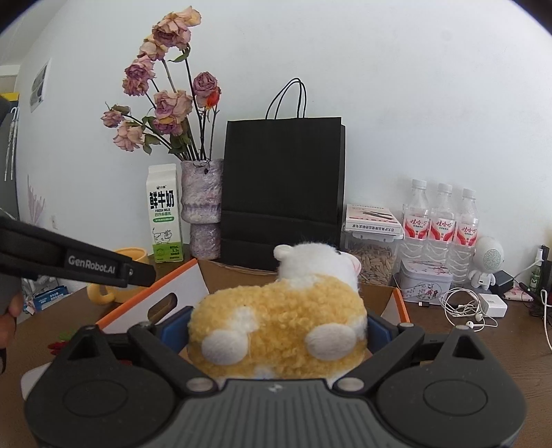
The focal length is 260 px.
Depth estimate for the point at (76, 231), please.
About 102.9 centimetres.
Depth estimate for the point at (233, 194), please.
About 53.7 centimetres.
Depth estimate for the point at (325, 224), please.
About 48.0 centimetres.
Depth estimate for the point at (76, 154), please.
About 88.3 centimetres.
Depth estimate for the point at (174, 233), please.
About 57.3 centimetres.
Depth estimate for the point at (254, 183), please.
About 51.5 centimetres.
